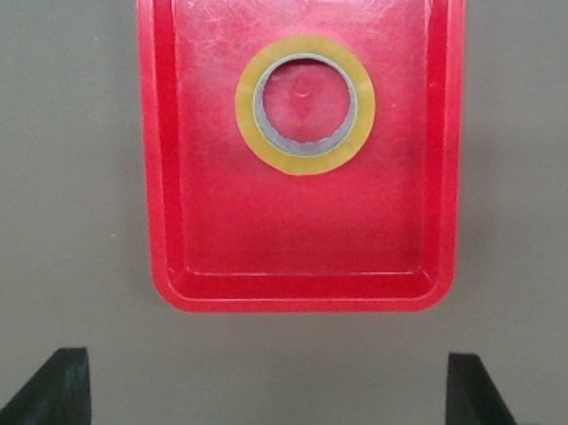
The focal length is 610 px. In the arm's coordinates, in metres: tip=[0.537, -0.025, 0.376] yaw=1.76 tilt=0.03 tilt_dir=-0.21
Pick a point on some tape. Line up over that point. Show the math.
Tape: pixel (295, 158)
Spot straight below the gripper: (302, 160)
Error right in the picture ≈ -0.006 m
Error up in the picture ≈ 0.001 m
Picture right, in the arm's axes = (cos(yaw), sin(yaw)) = (cos(1.76), sin(1.76)) = (-0.188, 0.982)
Picture up, in the arm's axes = (-sin(yaw), cos(yaw)) = (-0.982, -0.188)
Move = error right * picture right + error up * picture up = -0.006 * (-0.188, 0.982) + 0.001 * (-0.982, -0.188) = (0.000, -0.006) m
New position = tip + move = (0.537, -0.025) + (0.000, -0.006) = (0.537, -0.031) m
Length of the move = sqrt(0.000^2 + (-0.006)^2) = 0.006 m
Lined up before moving (within 0.02 m)? 0.006 < 0.02, so yes
